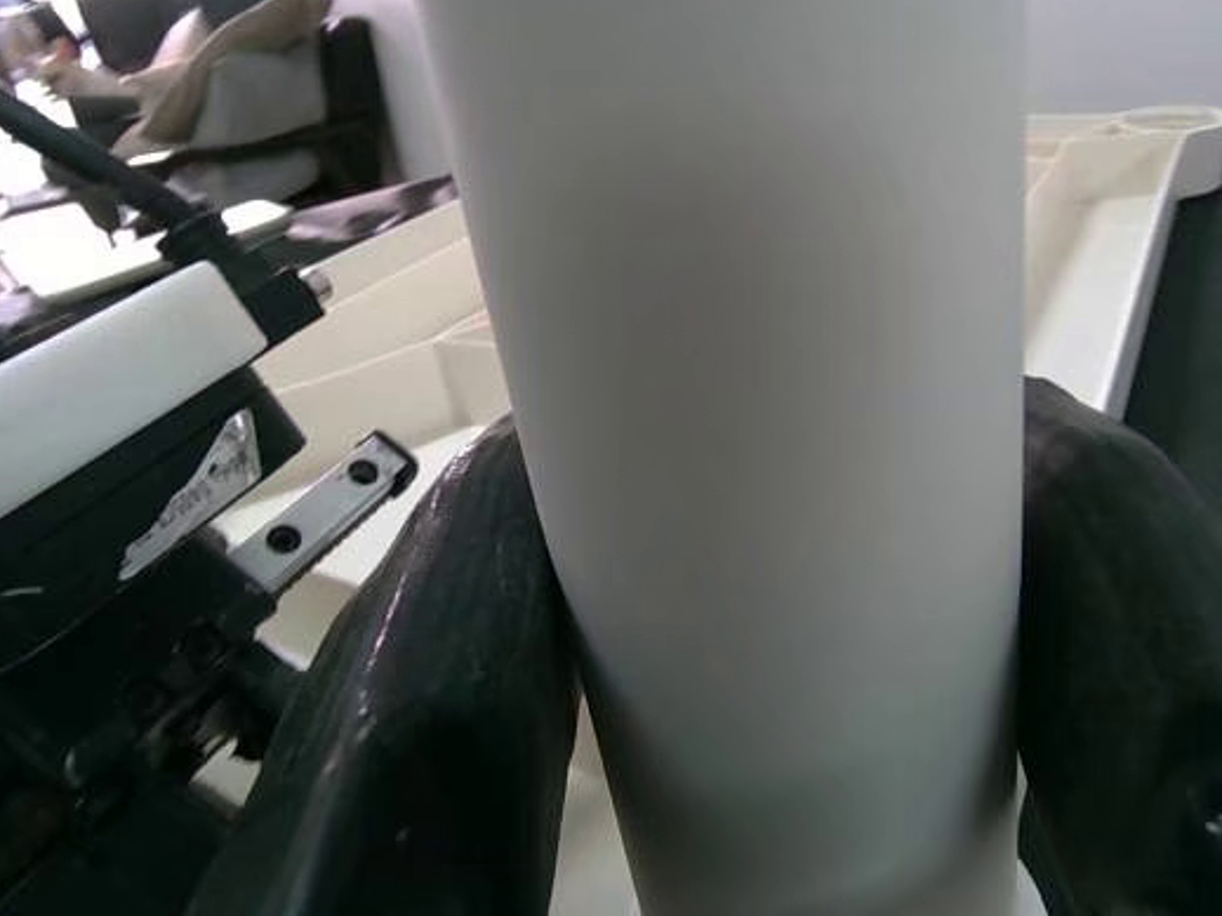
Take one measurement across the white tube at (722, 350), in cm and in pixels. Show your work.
True size ≈ 3.4 cm
Edge pixels: (502, 350), (1020, 350)
Size in pixels = 1020 - 502 = 518 px
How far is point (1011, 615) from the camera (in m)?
0.07
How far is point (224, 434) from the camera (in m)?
0.13
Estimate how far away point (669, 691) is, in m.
0.07
